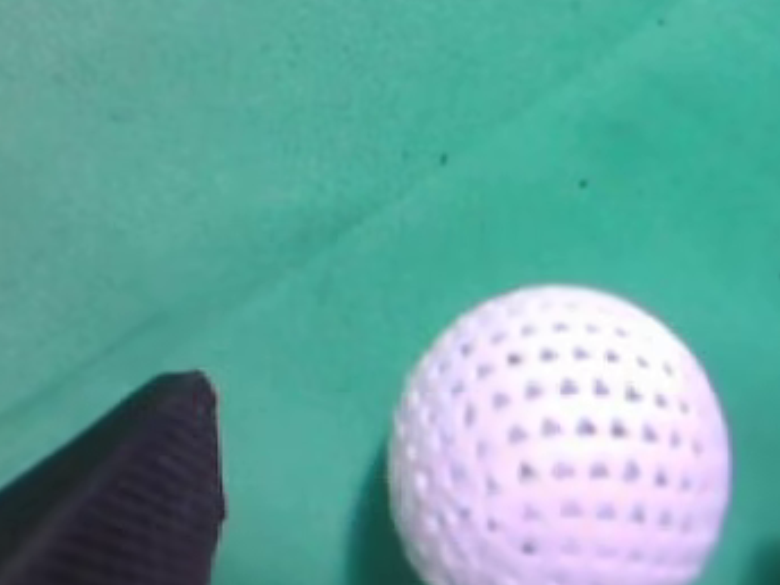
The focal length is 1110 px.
The ball is located 7 millimeters from the end effector's fingertips.
